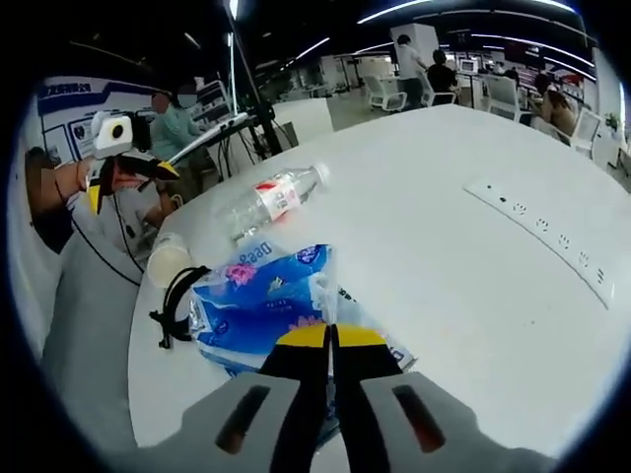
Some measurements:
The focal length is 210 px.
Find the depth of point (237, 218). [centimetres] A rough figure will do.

About 26 cm.

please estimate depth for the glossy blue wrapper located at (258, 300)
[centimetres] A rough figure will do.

About 14 cm.

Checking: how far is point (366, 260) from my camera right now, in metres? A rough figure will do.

About 0.21 m.

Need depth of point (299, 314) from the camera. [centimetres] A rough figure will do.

About 13 cm.

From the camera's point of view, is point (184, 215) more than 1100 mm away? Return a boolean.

False

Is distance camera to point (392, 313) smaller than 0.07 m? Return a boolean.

False

